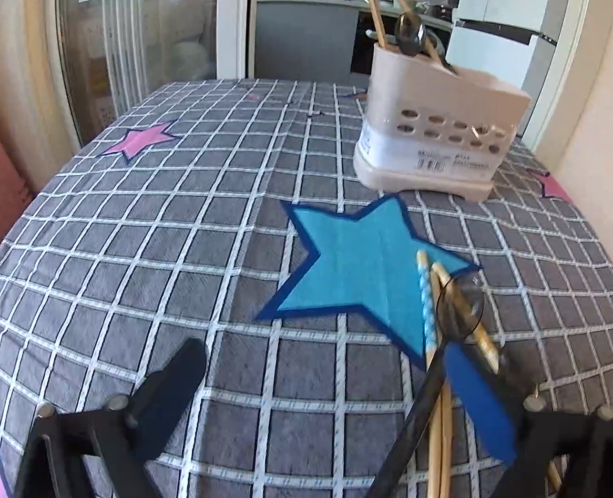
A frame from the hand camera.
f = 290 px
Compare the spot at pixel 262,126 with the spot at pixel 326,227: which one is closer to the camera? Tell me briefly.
The spot at pixel 326,227 is nearer.

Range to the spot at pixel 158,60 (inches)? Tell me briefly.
Approximately 23.0 in.

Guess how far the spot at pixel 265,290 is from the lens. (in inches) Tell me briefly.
I'd estimate 7.5 in.

